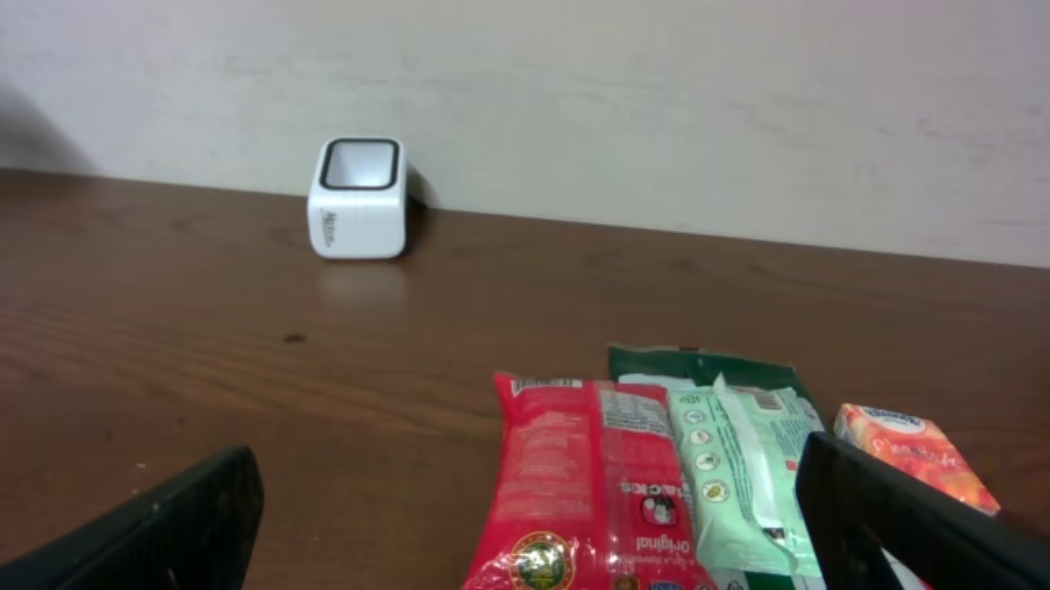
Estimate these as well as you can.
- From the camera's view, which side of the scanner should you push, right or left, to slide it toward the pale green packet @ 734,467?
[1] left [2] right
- 1
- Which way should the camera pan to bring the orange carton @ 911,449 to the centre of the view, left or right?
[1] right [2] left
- 1
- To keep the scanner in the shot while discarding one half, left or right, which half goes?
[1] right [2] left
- 1
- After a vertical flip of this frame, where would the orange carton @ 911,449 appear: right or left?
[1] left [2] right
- 2
